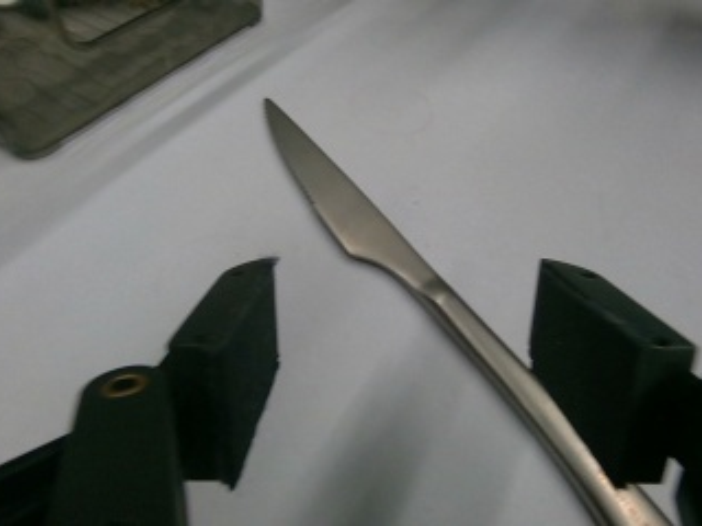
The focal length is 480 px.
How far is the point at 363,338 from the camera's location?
15.5 cm

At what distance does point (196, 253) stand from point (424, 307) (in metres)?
0.083

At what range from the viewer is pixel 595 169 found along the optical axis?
210 mm

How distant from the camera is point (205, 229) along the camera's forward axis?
177 mm

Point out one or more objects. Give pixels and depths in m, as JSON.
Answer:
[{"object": "knife", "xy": [415, 272], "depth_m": 0.167}]

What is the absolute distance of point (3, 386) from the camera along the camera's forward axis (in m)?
0.140

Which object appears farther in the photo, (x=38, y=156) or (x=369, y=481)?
(x=38, y=156)

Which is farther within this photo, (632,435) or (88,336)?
(88,336)

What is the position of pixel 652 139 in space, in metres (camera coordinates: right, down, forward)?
(0.147, -0.060, 0.226)

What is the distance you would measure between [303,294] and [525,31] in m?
0.220

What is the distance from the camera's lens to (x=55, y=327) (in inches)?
5.96

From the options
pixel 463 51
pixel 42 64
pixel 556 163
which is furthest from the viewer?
pixel 463 51

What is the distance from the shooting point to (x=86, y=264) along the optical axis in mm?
165

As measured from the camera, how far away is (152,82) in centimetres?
21.9

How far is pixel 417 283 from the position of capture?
6.45 inches

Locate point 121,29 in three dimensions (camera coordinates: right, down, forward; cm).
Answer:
(-9.2, -9.4, 19.2)

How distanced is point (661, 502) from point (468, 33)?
0.248 m

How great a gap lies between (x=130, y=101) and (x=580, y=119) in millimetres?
212
